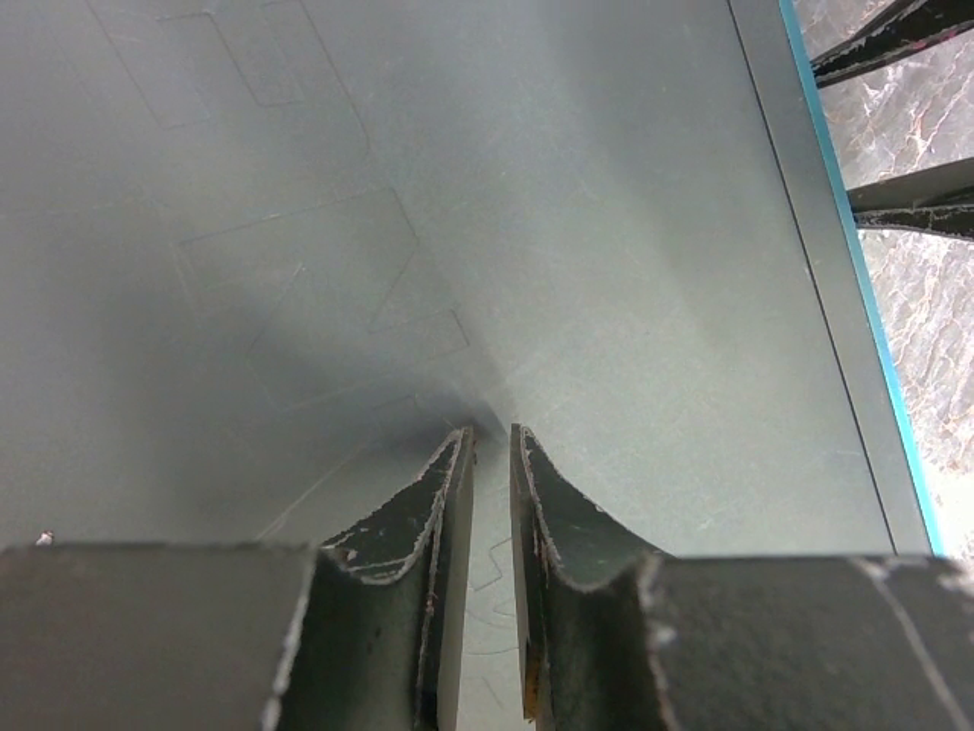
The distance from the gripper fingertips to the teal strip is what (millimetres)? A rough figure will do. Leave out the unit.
131
